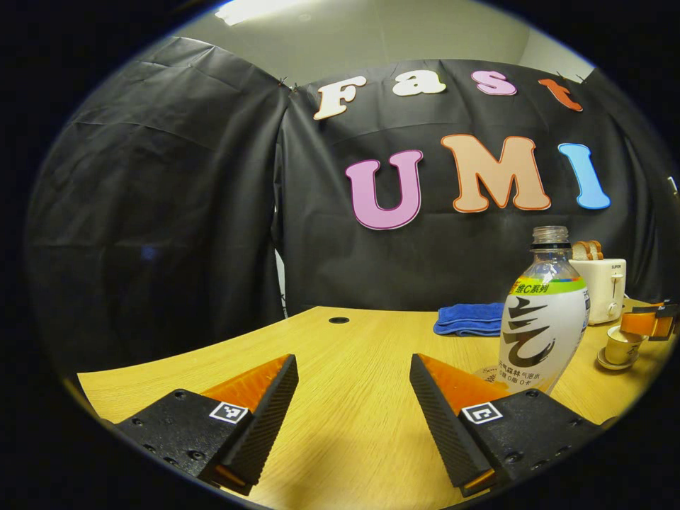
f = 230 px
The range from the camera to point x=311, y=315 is 65.5 cm.
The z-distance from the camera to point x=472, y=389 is 8.1 cm.
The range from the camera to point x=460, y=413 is 6.0 cm.
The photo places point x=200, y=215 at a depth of 60.4 cm.
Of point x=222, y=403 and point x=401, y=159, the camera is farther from point x=401, y=159.
